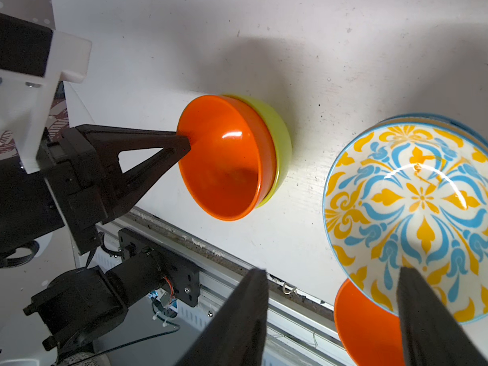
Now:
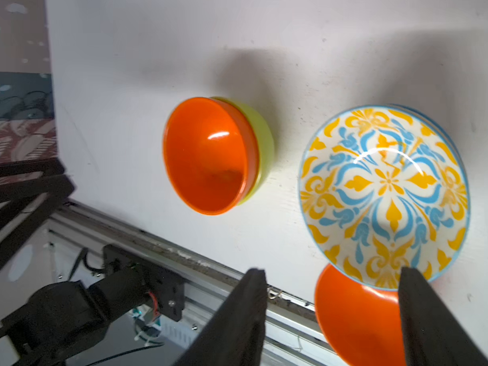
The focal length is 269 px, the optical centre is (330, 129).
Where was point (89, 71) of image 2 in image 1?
[96, 54]
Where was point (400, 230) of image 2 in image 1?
[433, 253]
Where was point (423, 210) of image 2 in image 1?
[461, 233]
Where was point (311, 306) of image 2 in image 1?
[328, 306]
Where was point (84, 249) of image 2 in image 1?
[100, 231]
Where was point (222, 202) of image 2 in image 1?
[238, 208]
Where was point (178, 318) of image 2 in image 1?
[194, 304]
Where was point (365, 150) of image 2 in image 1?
[398, 165]
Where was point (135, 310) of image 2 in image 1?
[152, 292]
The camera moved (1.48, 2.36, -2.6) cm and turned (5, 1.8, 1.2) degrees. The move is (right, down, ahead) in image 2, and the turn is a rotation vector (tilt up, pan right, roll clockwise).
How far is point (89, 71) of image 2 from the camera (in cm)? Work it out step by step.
In image 1: (96, 54)
Lens distortion: small
Corrected for the turn = (96, 54) rotated by (-5, -1.8, -1.2) degrees = (84, 82)
Disparity in y = 82 − 71 = 11 px
Pixels from centre = 82 − 129 = -47 px
Depth = (focal length × move down − pixels from centre × move ahead) / disparity = (269 × 2.36 − (-47) × (-2.6)) / 11 = (634.84 − 122.2) / 11 = 512.64 / 11 = 46.6 cm
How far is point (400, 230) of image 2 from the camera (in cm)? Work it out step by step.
In image 1: (433, 253)
Lens distortion: small, but non-square pixels can throw off triangulation
Depth by eye ≈ 21.9 cm
